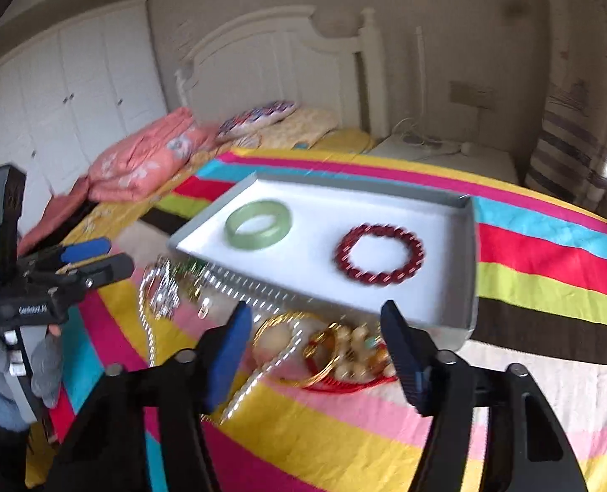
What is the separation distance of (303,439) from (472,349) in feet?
0.42

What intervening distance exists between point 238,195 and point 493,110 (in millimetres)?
957

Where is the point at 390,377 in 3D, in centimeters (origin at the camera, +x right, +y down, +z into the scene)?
(5.3, 8.2, 13.9)

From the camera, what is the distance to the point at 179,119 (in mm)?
1088

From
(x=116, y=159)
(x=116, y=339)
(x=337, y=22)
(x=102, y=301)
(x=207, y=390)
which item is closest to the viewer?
(x=207, y=390)

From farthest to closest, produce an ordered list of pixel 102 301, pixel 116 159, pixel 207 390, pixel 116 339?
pixel 116 159 → pixel 102 301 → pixel 116 339 → pixel 207 390

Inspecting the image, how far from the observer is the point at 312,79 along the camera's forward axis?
100.3 cm

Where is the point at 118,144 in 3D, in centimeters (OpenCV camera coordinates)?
(-94.1, -50.8, 98.9)

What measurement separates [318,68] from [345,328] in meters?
1.15

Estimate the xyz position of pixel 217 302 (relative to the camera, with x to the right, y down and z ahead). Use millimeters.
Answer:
(-79, 51, 223)

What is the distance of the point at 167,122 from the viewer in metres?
1.04

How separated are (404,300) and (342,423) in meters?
0.10

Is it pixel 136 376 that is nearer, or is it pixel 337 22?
pixel 136 376

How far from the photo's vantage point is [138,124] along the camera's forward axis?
1716 millimetres

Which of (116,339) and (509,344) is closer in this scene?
(509,344)

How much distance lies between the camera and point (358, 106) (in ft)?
3.19

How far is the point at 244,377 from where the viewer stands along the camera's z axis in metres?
0.16

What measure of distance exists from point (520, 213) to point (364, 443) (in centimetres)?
31.3

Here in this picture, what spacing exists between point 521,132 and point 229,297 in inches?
42.42

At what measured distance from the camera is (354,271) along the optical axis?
0.21 meters

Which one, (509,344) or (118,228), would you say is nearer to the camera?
(509,344)

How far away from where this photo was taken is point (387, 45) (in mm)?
751

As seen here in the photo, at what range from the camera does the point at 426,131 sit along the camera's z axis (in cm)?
86.6
